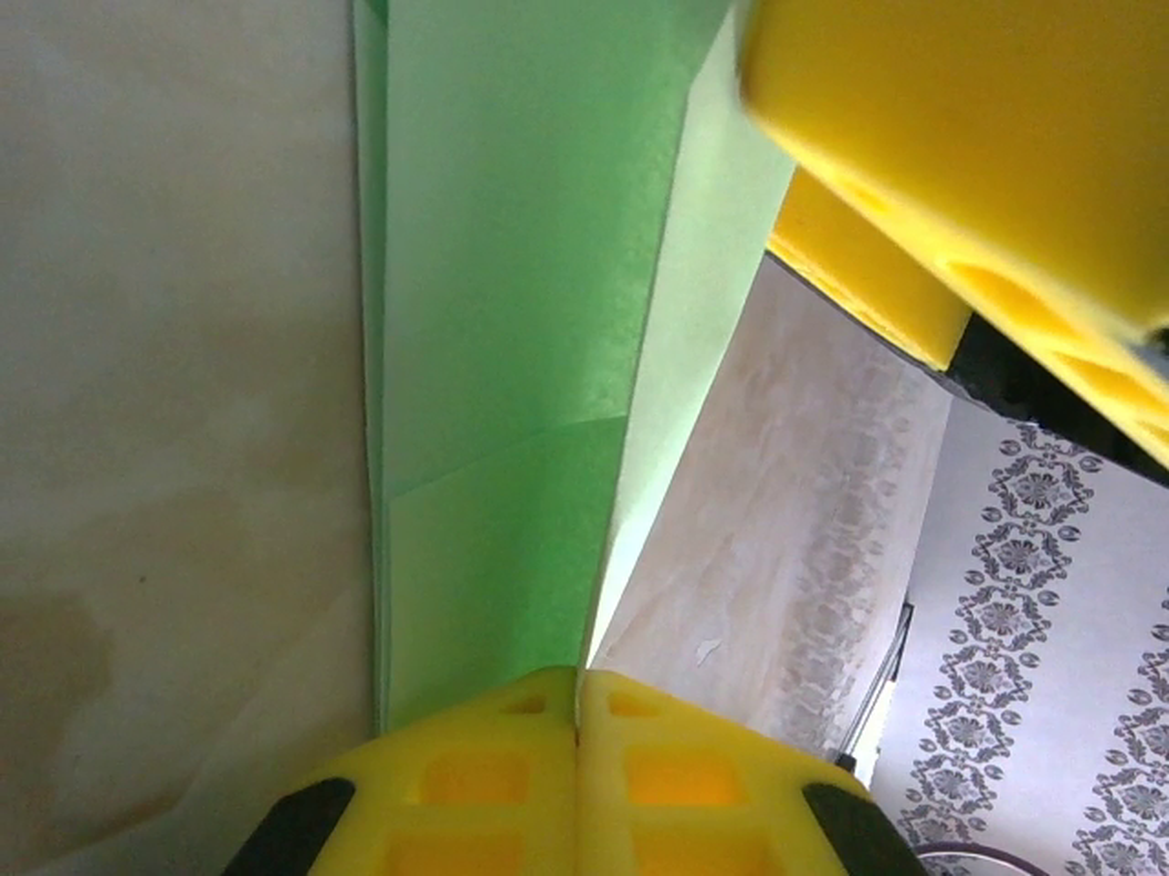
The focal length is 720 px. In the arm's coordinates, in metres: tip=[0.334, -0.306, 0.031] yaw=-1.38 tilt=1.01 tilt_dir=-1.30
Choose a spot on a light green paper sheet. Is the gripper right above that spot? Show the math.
Light green paper sheet: at (545, 201)
Where the gripper would land: (489, 665)
Error right in the image ≈ -0.003 m
Error up in the image ≈ 0.063 m
Image right, in the arm's axes = (cos(yaw), sin(yaw)) = (cos(-1.38), sin(-1.38)) = (0.190, -0.982)
Image up, in the arm's axes = (-sin(yaw), cos(yaw)) = (0.982, 0.190)
Move = error right × image right + error up × image up = -0.003 × (0.190, -0.982) + 0.063 × (0.982, 0.190) = (0.061, 0.015) m
New position = tip + move = (0.334, -0.306) + (0.061, 0.015) = (0.395, -0.291) m
Distance to move = √(0.061² + 0.015²) = 0.063 m
Lined up (within 0.02 m)? 0.063 ≥ 0.02, so no
